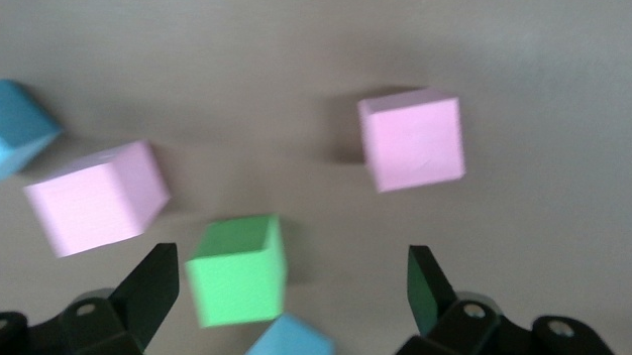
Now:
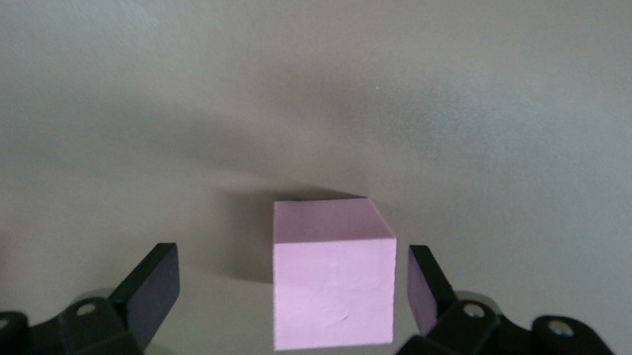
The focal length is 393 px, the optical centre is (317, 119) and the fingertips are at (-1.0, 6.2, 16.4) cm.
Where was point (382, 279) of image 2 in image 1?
[449, 131]
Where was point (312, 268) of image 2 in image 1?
[400, 127]
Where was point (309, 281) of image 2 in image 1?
[399, 137]
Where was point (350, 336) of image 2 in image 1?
[433, 174]
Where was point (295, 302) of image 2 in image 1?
[392, 153]
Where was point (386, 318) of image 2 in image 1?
[457, 159]
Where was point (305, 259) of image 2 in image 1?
[394, 122]
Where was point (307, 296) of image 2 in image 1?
[399, 148]
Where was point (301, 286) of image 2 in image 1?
[394, 142]
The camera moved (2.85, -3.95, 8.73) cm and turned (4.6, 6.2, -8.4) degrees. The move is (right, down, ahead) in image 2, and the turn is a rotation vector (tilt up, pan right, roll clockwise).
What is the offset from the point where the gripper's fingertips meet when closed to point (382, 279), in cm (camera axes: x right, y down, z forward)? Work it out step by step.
In image 1: (449, 131)
Lens distortion: small
Corrected for the turn = (449, 131) rotated by (-4.6, -6.2, 8.4) degrees = (399, 178)
Shift in y = 178 − 279 = -101 px
Pixels from centre = 178 − 119 = 59 px
Depth = (focal length × move down − pixels from centre × move ahead) / shift = (393 × (-3.95) − 59 × 8.73) / (-101) = (-1552.35 − 515.07) / (-101) = -2067.42 / (-101) = 20.5 cm
Right of the camera = (x − centre x) × depth / focal length = (382 − 317) × 20.5 / 393 = 3.4 cm
Down from the camera = (y − centre y) × depth / focal length = (279 − 119) × 20.5 / 393 = 8.3 cm
From the fingertips = (right, down, depth) − fingertips = (3.4, 8.3, 20.5) − (-1.0, 6.2, 16.4) = (4.4, 2.1, 4.1) cm
Between the fingers? no
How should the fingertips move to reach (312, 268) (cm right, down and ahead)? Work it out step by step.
In image 1: (400, 127)
Lens distortion: small
Corrected for the turn = (400, 127) rotated by (-4.6, -6.2, 8.4) degrees = (353, 167)
Shift in y = 167 − 268 = -101 px
Pixels from centre = 167 − 119 = 48 px
Depth = (focal length × move down − pixels from centre × move ahead) / shift = (393 × (-3.95) − 48 × 8.73) / (-101) = (-1552.35 − 419.04) / (-101) = -1971.39 / (-101) = 19.5 cm
Right of the camera = (x − centre x) × depth / focal length = (312 − 317) × 19.5 / 393 = -0.2 cm
Down from the camera = (y − centre y) × depth / focal length = (268 − 119) × 19.5 / 393 = 7.4 cm
From the fingertips = (right, down, depth) − fingertips = (-0.2, 7.4, 19.5) − (-1.0, 6.2, 16.4) = (0.8, 1.2, 3.1) cm
Between the fingers? no
